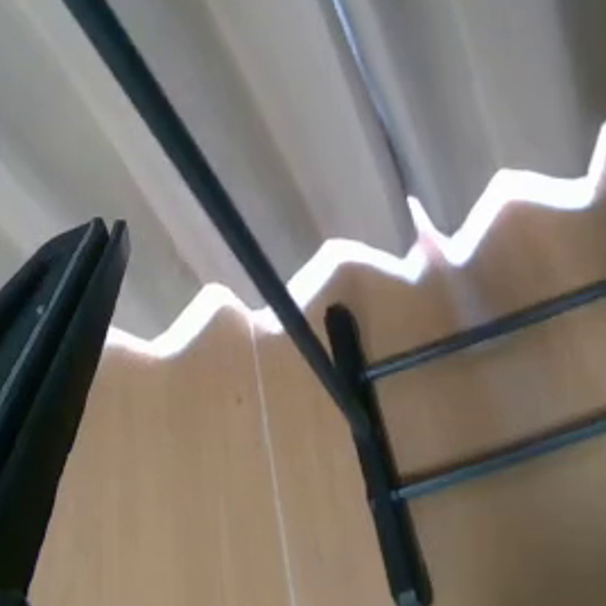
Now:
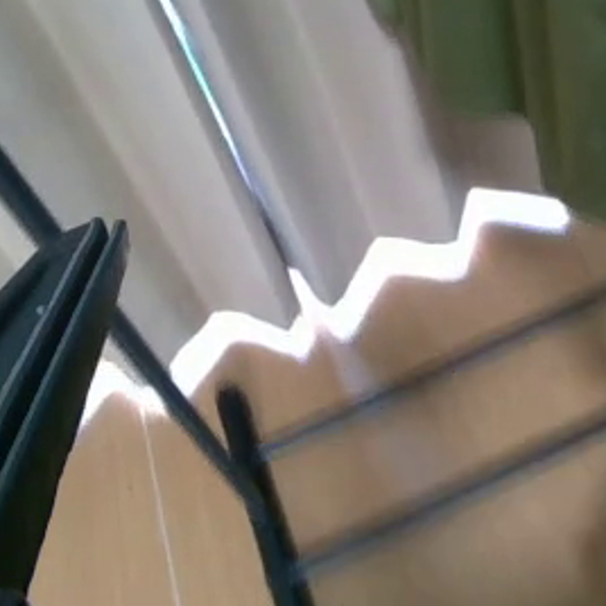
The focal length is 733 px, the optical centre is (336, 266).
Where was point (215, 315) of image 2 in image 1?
[329, 242]
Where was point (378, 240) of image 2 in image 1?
[502, 171]
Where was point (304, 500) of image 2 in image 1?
[409, 425]
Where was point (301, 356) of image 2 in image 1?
[413, 279]
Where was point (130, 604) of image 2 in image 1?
[236, 509]
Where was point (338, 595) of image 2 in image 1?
[439, 521]
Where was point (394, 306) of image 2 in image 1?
[513, 232]
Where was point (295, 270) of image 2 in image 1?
[413, 197]
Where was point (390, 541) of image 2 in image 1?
[495, 472]
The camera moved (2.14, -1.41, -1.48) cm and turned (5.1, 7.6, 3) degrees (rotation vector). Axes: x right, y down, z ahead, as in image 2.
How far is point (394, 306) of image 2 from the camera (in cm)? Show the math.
In image 1: (513, 232)
Lens distortion: small
With the camera's turn undone = (513, 232) rotated by (-5.1, -7.6, -3) degrees = (412, 291)
Disparity in x = 412 - 394 = 18 px
Pixels from centre = 412 - 336 = 76 px
Depth = (focal length * move right - pixels from centre * move ahead) / disparity = (733 * 2.14 - 76 * (-1.48)) / 18 = (1568.62 - (-112.48)) / 18 = 1681.1 / 18 = 93.4 cm
